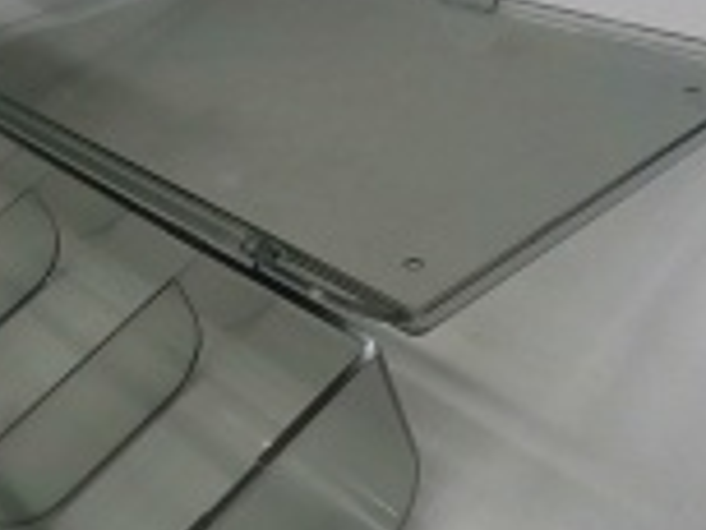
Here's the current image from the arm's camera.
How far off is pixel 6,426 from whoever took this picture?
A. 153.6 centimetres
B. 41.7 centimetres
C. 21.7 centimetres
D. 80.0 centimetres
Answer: C
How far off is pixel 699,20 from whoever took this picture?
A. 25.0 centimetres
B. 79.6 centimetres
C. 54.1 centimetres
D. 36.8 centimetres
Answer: A
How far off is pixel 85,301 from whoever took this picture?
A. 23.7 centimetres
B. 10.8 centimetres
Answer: A
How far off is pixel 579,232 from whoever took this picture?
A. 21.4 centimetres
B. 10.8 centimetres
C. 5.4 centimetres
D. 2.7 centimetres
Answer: A
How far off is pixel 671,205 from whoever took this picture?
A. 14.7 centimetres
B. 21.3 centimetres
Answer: B
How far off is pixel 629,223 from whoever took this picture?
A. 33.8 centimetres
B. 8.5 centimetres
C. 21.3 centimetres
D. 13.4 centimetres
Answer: C
